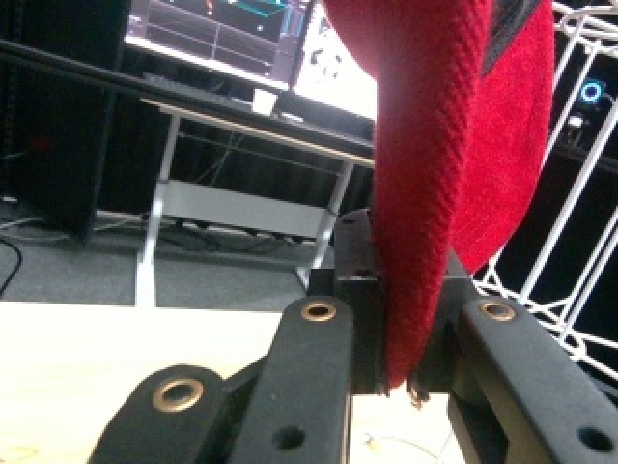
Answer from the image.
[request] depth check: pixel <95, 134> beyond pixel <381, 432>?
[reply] yes
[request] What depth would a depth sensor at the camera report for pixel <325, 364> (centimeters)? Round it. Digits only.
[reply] 6
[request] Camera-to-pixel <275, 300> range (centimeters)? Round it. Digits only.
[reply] 184
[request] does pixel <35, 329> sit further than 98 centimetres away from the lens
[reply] no
